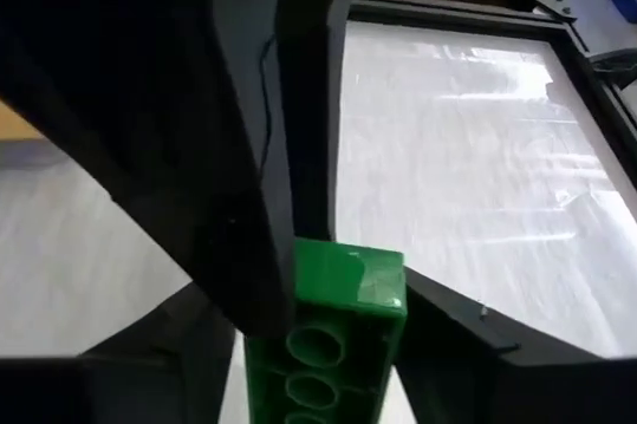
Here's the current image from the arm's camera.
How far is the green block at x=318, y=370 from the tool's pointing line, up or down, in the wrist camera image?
Down 7 millimeters.
